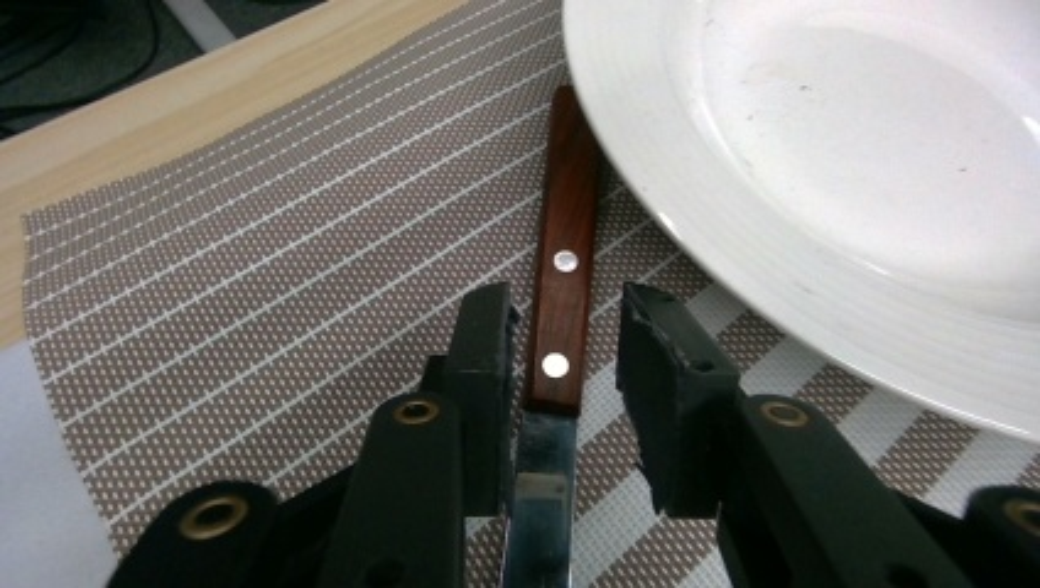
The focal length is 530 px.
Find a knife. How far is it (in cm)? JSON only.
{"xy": [535, 567], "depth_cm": 8.9}
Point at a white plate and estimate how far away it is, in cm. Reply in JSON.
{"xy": [818, 128], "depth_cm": 15.8}
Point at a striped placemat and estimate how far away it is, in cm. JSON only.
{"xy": [251, 278], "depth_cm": 13.7}
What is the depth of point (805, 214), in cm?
14.5
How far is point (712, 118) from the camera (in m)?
0.154
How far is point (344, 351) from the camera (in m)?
0.130
